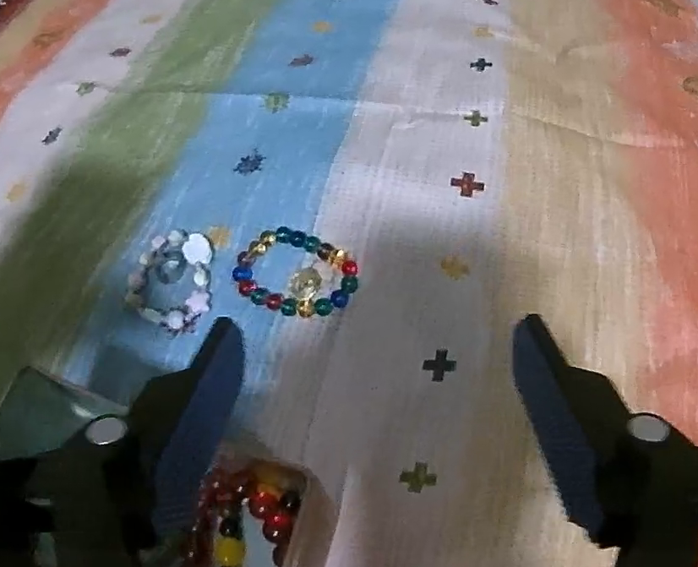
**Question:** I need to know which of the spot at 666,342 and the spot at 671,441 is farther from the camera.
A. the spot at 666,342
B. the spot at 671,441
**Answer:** A.

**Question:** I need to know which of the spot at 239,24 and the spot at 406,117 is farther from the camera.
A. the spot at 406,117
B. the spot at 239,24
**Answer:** B.

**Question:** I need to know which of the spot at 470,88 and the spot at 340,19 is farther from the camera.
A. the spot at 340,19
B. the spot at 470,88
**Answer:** A.

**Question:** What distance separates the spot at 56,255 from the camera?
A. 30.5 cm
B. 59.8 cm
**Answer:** A.

